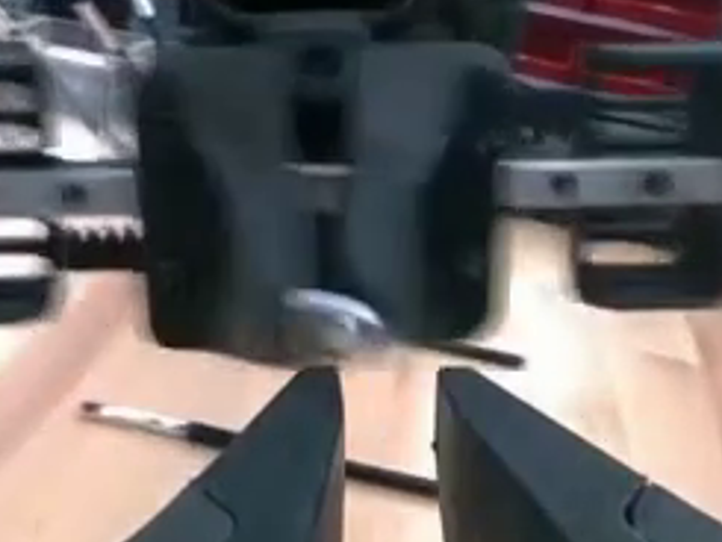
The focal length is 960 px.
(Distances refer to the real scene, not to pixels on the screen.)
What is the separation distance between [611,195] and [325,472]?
0.135m

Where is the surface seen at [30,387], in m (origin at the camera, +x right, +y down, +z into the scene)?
(-0.119, 0.042, 0.336)

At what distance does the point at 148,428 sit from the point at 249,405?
0.042 m

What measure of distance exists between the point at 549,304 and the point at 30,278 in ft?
1.118

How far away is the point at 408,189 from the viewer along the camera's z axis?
0.168m

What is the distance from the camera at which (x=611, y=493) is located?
75mm

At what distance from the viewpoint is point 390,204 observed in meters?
0.165

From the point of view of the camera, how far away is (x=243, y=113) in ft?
0.542

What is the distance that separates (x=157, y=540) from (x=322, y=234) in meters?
0.095

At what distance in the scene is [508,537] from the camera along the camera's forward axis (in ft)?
0.259

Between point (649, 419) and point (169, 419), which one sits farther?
point (649, 419)

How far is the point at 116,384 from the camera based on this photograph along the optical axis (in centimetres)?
34.9

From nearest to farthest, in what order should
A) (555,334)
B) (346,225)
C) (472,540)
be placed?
(472,540) < (346,225) < (555,334)

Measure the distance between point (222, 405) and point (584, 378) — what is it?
0.552 feet

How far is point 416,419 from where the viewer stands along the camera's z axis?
0.369 m

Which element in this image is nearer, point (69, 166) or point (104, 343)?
point (69, 166)

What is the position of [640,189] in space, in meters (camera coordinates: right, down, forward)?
(0.057, -0.017, 0.199)

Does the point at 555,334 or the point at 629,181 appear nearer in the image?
the point at 629,181

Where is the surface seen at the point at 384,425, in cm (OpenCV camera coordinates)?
(0.8, 5.8, 36.0)

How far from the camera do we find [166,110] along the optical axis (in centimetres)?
16.5

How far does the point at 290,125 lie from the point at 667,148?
0.084 m

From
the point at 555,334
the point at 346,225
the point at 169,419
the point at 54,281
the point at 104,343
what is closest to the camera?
the point at 346,225

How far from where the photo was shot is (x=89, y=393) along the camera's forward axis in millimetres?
342
